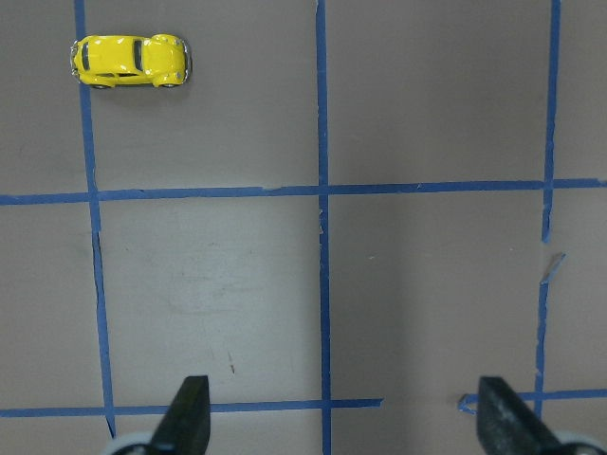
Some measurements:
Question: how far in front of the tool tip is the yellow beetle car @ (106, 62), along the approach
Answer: 277 millimetres

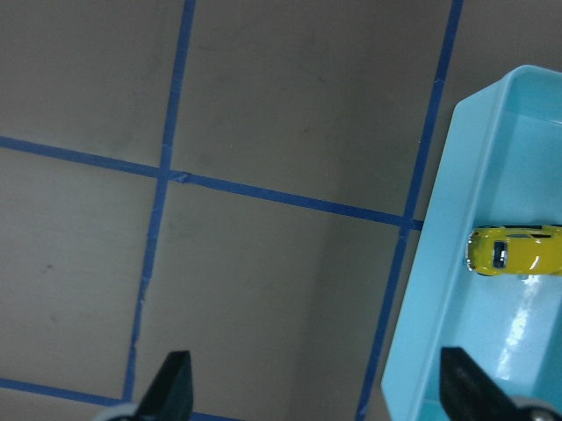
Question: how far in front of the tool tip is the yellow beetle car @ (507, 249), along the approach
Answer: 207 millimetres

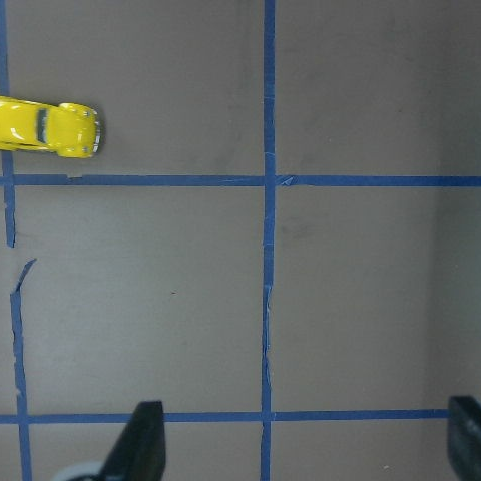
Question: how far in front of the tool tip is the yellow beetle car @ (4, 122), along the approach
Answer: 255 millimetres

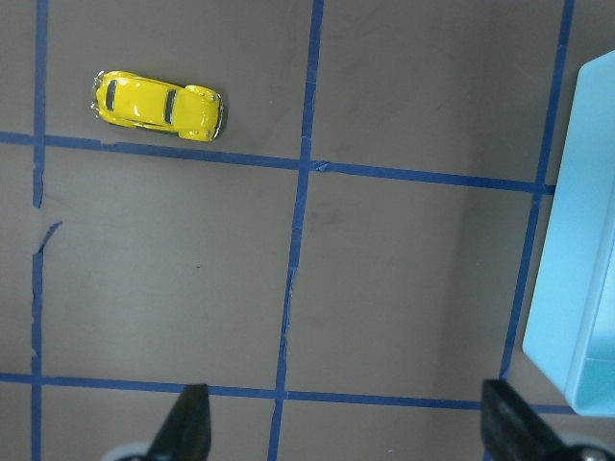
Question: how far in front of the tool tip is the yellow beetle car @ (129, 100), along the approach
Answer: 235 millimetres

